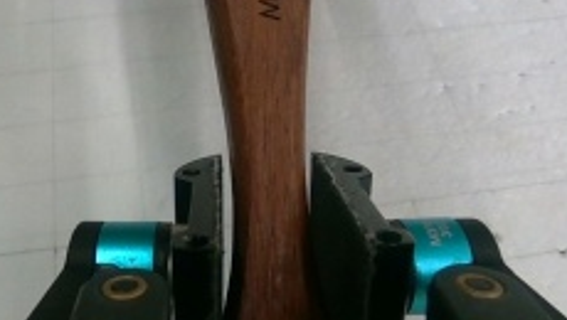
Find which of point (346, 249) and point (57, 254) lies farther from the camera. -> point (57, 254)
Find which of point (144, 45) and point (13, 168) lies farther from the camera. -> point (144, 45)
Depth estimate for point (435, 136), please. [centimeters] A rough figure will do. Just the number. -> 16
